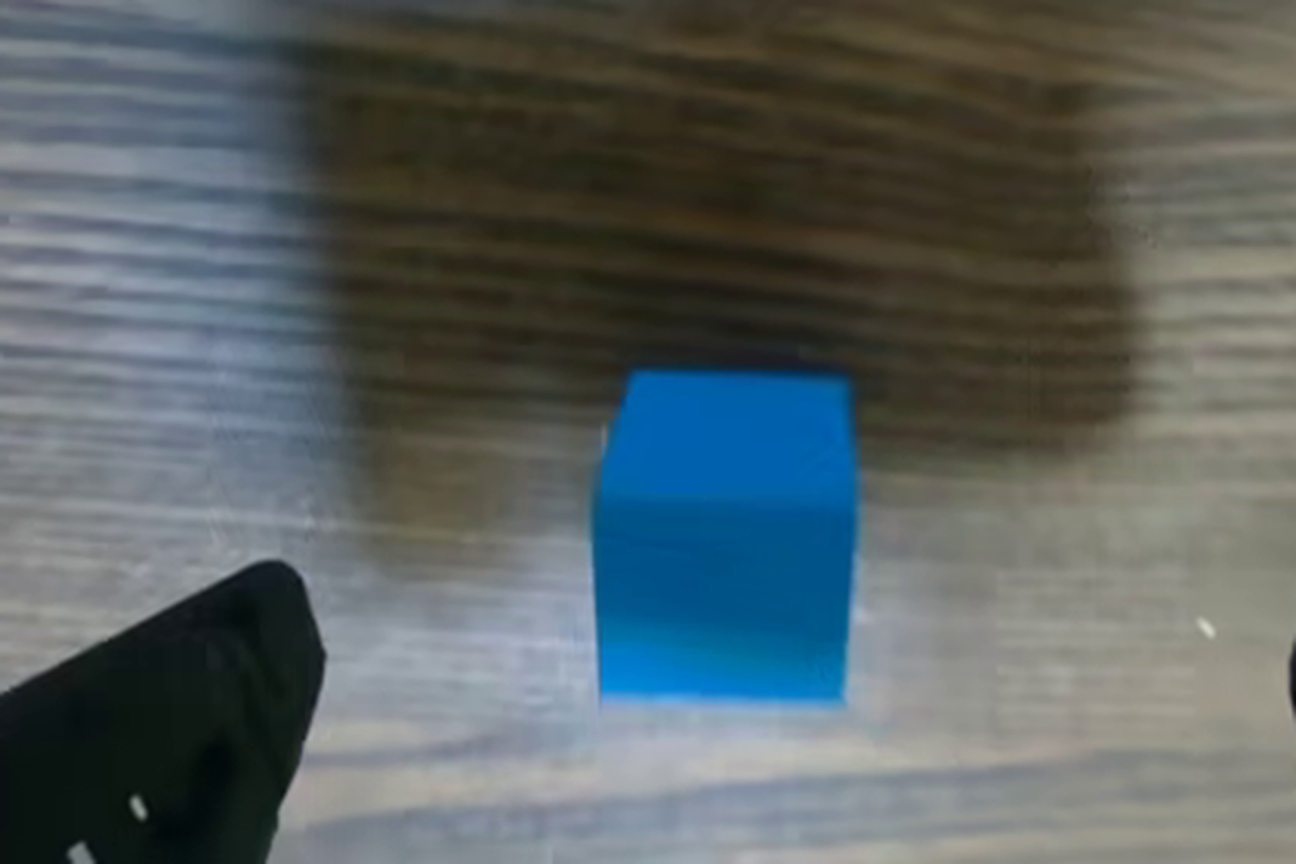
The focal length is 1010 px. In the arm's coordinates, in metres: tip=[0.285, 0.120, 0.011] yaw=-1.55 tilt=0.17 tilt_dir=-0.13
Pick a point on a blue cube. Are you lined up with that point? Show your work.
Blue cube: pixel (726, 535)
Spot straight below the gripper: (797, 623)
Gap right in the picture: about -0.007 m
Gap up in the picture: about 0.010 m
Picture right, in the arm's axes = (cos(yaw), sin(yaw)) = (cos(-1.55), sin(-1.55)) = (0.021, -1.000)
Picture up, in the arm's axes = (-sin(yaw), cos(yaw)) = (1.000, 0.021)
Move = gap right * picture right + gap up * picture up = -0.007 * (0.021, -1.000) + 0.010 * (1.000, 0.021) = (0.010, 0.007) m
Goal = tip + move = (0.285, 0.120) + (0.010, 0.007) = (0.295, 0.127) m
Length of the move = sqrt(0.010^2 + 0.007^2) = 0.012 m
Lined up (within 0.02 m)? 0.012 < 0.02, so yes
